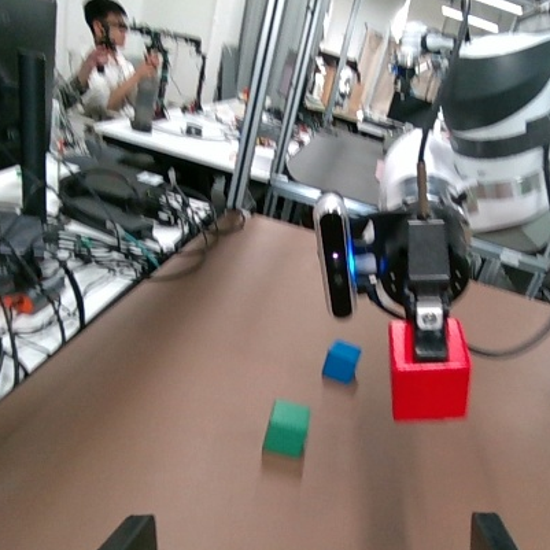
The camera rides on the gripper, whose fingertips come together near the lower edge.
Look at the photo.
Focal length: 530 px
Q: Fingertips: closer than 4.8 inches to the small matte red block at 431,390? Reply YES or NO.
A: NO.
